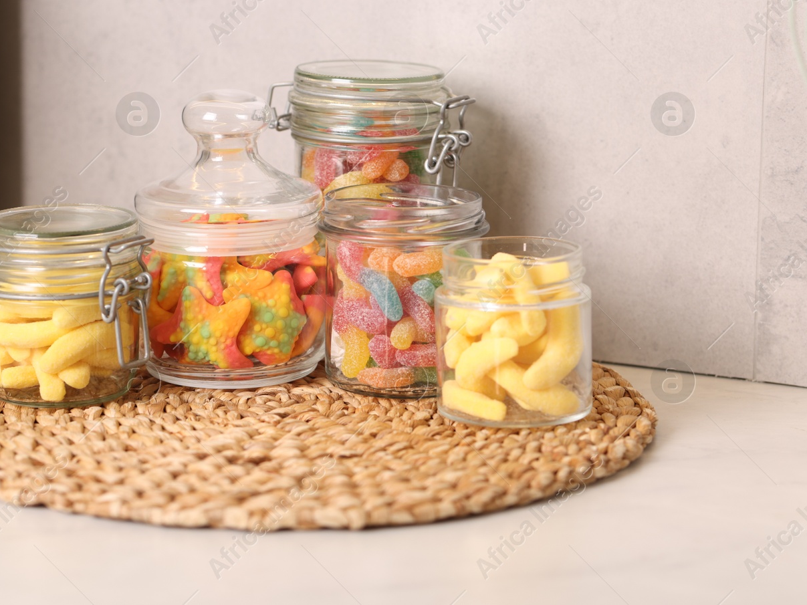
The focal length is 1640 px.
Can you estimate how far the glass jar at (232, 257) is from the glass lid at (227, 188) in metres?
0.041 metres

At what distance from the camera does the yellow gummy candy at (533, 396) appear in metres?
0.782 metres

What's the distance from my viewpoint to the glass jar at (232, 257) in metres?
0.840 metres

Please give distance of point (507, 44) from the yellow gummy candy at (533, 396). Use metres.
0.227 metres

